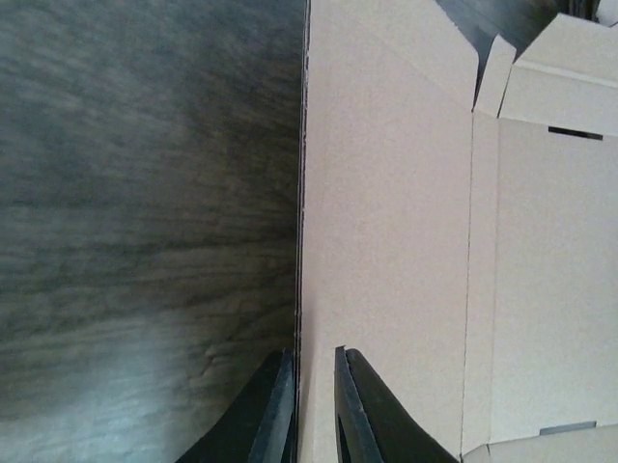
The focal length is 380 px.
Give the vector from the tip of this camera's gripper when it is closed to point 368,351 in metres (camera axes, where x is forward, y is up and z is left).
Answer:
(0.064, -0.014, -0.023)

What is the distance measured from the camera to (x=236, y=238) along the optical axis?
5.20 inches

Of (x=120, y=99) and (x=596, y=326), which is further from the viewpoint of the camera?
(x=596, y=326)

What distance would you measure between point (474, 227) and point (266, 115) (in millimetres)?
132

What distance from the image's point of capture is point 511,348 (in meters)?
0.228

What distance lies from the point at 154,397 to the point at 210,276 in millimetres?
41

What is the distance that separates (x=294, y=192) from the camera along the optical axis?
0.480 ft

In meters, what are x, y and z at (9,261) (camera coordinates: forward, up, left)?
(0.095, -0.007, 0.078)

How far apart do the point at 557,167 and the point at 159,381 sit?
10.13 inches

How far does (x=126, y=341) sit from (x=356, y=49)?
5.33 inches

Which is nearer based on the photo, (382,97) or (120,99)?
(120,99)

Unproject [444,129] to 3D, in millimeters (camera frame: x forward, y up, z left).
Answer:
(191, 53, -67)

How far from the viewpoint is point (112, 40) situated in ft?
0.356

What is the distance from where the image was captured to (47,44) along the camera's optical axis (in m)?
0.100

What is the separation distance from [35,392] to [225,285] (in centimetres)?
5.9

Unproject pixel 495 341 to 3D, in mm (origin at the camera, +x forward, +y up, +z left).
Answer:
(221, -63, -108)

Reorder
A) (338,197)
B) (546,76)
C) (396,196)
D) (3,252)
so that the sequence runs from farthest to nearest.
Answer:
1. (546,76)
2. (396,196)
3. (338,197)
4. (3,252)

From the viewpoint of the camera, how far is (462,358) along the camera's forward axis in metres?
0.203

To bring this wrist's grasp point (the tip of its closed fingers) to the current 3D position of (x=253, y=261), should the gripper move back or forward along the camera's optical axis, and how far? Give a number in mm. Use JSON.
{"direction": "forward", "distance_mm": 41}

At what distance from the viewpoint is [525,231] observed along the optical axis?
23.1 cm

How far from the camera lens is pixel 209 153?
0.413ft

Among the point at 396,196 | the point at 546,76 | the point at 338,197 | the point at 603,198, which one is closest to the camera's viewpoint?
the point at 338,197

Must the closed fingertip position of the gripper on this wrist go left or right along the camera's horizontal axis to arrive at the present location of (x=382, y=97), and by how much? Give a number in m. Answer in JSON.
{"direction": "right", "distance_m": 0.030}

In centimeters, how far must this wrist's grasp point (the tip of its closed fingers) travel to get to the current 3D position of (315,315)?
4.6

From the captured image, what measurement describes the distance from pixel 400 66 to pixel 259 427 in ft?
0.526

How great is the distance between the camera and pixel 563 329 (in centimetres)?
24.7
